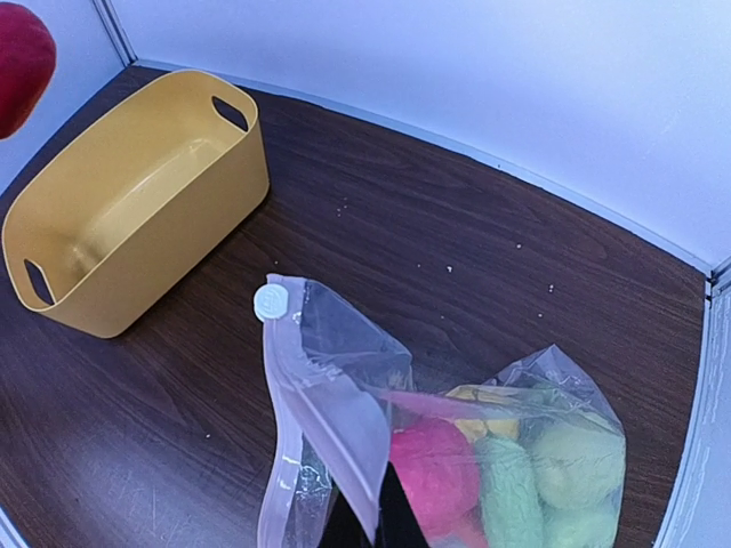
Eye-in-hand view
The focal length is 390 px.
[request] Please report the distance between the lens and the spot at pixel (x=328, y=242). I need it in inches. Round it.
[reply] 16 inches
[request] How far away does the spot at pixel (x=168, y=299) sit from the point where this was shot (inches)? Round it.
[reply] 15 inches
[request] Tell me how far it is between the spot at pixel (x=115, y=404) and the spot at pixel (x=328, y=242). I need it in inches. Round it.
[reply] 12 inches
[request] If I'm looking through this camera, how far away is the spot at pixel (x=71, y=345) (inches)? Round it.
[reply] 14 inches
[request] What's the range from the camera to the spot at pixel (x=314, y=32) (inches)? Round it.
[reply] 18 inches
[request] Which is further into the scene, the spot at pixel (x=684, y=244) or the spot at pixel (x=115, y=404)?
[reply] The spot at pixel (x=684, y=244)
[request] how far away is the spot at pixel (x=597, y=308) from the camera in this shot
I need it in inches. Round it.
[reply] 15 inches
